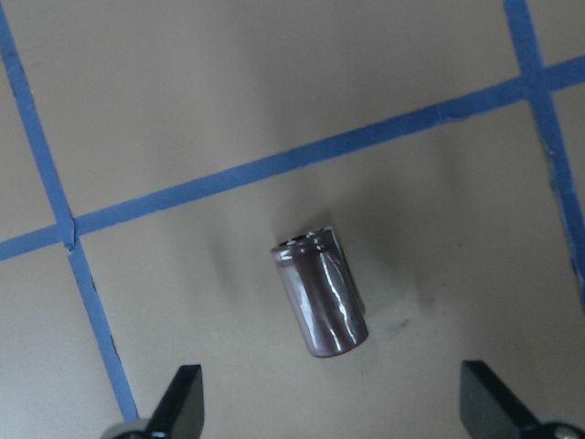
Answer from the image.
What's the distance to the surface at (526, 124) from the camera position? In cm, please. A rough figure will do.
From the lens, the surface at (526, 124) is about 19 cm away.
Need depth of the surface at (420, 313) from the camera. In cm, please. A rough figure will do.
Relative to the camera, the surface at (420, 313) sits at a depth of 20 cm.
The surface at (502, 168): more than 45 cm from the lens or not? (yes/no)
No.
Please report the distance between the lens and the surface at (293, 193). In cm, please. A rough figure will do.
Along the camera's viewing axis, the surface at (293, 193) is 20 cm out.
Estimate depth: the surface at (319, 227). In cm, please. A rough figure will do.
The camera is separated from the surface at (319, 227) by 20 cm.
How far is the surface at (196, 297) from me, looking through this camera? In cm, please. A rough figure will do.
The surface at (196, 297) is at a depth of 21 cm.
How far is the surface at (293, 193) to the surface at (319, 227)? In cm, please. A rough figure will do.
The 3D distance between the surface at (293, 193) and the surface at (319, 227) comes to 2 cm.
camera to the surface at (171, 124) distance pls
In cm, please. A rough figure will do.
The surface at (171, 124) lies at roughly 21 cm from the camera.
